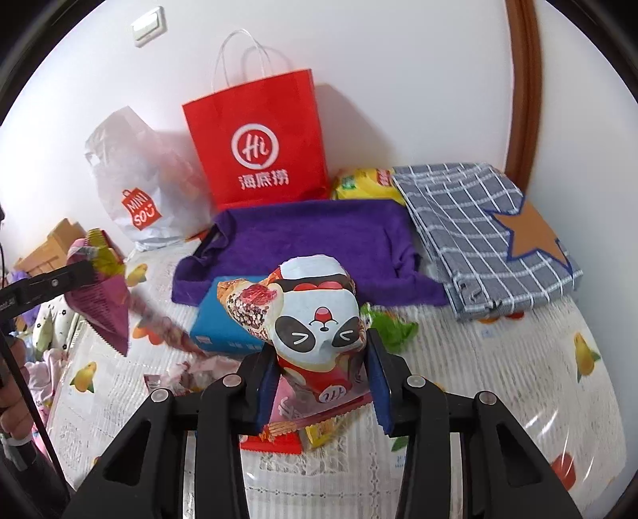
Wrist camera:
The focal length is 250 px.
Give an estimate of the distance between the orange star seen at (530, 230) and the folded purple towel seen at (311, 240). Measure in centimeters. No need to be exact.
Around 38 cm, point to point.
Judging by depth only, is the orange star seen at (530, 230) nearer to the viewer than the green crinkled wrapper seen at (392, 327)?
Nope.
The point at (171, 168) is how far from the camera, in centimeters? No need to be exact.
Maybe 38 cm.
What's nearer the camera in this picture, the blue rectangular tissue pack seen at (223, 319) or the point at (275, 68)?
Pretty sure it's the blue rectangular tissue pack seen at (223, 319).
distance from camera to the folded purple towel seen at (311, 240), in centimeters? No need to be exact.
The depth is 40 cm.
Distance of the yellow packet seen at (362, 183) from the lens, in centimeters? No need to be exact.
Its depth is about 45 cm.
